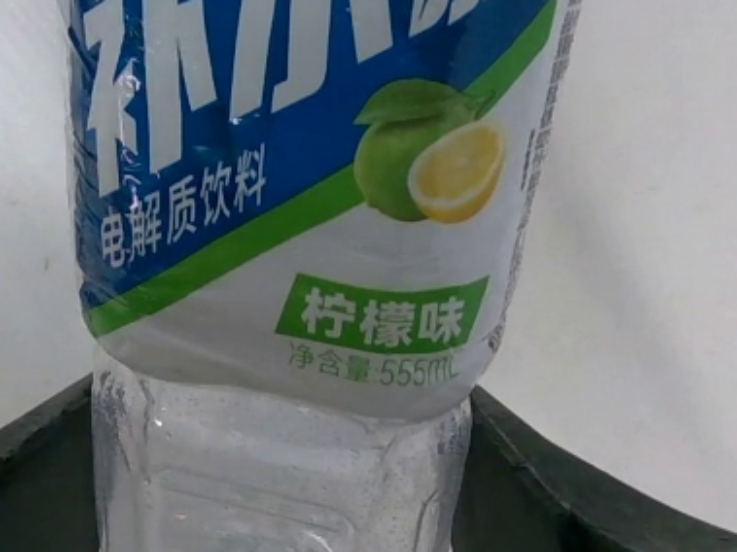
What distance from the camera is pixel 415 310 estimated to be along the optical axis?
8.8cm

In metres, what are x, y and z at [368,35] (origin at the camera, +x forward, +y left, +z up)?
(0.072, 0.000, 0.022)

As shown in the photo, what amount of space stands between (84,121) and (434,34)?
38 millimetres

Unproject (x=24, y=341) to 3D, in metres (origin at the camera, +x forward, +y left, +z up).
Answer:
(0.218, 0.102, -0.019)

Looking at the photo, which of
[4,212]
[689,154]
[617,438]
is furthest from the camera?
[617,438]

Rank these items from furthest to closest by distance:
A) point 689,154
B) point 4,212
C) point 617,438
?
point 617,438 > point 689,154 > point 4,212

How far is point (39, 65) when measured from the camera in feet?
0.632

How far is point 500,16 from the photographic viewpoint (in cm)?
7.3

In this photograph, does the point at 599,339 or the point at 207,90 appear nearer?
the point at 207,90

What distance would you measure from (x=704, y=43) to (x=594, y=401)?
0.117m

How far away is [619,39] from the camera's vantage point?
0.726 ft

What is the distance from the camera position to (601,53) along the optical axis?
0.222 metres

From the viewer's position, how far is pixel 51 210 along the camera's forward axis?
0.677 ft

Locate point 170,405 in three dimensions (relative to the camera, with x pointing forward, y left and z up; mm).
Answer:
(106, 28, -18)

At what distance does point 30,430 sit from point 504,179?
0.075 metres

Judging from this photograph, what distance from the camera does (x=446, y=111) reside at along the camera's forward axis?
76mm

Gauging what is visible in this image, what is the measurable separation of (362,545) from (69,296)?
13.3cm

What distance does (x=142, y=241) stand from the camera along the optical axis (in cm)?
8.5

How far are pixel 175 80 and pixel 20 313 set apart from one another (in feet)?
0.540

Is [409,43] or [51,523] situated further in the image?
[51,523]

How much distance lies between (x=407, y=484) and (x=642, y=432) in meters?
0.182

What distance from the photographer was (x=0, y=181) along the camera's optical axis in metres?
0.201

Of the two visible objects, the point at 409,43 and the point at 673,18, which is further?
the point at 673,18
